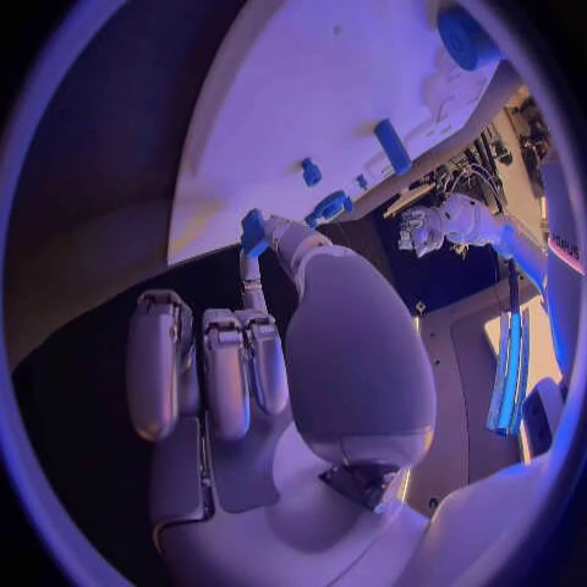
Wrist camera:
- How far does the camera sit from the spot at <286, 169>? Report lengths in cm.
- Looks like 11.1 centimetres.
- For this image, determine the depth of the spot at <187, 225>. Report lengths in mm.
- Somewhere near 118 millimetres.
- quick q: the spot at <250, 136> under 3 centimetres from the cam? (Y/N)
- N
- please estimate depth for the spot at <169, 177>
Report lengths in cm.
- About 7.5 centimetres.
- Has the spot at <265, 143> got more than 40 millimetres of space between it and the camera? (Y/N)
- Y
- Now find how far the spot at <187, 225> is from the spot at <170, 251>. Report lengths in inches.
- I'd say 1.4 inches.
